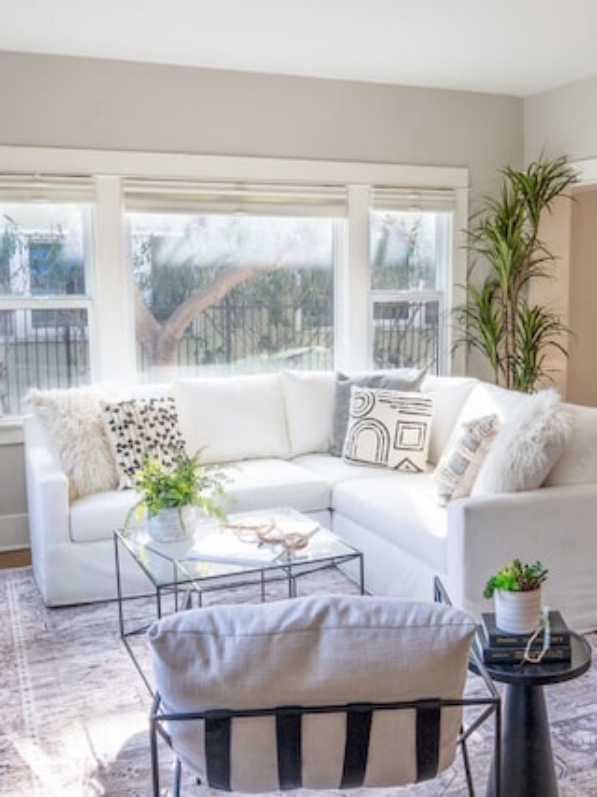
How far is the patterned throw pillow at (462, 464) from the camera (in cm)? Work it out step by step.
Endpoints: (484, 415), (444, 504)
Physical size ≈ 40.3 cm
Apparent size = √((484 − 444)² + (504 − 415)²) = 98 px
Focal length ≈ 870 px
Depth = focal length × physical size / apparent size = 870 × 40.3 / 98 = 357.8 cm
